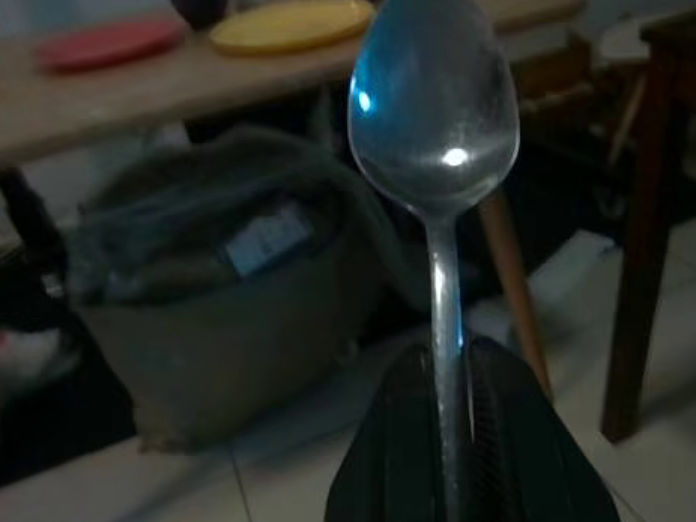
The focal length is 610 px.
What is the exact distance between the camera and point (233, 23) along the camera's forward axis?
0.809 m

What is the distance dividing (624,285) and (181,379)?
0.668m

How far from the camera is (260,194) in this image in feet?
3.253

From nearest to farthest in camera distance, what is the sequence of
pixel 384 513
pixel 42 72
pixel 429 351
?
1. pixel 384 513
2. pixel 429 351
3. pixel 42 72

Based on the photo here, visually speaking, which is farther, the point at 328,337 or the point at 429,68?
the point at 328,337

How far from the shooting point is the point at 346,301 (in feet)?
3.436

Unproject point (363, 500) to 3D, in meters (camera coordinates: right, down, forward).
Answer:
(0.002, 0.028, 0.072)

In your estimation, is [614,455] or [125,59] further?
[614,455]

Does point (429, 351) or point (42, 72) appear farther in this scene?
point (42, 72)

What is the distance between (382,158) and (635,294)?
2.535 ft

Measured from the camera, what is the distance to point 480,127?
122 millimetres

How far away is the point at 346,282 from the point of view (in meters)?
1.025

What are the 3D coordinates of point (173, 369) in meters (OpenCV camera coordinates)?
(-0.267, 0.167, 0.963)

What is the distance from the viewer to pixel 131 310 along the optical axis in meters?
0.909

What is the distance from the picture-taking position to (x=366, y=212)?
107.1cm

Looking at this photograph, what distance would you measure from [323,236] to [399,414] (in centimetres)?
87.9

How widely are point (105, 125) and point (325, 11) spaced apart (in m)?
0.362

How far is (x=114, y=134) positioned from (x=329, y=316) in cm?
50.5

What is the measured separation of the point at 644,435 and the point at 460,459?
102.4 centimetres

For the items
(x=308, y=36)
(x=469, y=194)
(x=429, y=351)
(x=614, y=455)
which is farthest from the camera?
(x=614, y=455)

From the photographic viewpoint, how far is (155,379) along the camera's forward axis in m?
0.983

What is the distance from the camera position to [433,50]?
0.127 metres

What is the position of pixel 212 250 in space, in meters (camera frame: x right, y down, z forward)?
(-0.193, -0.015, 0.902)
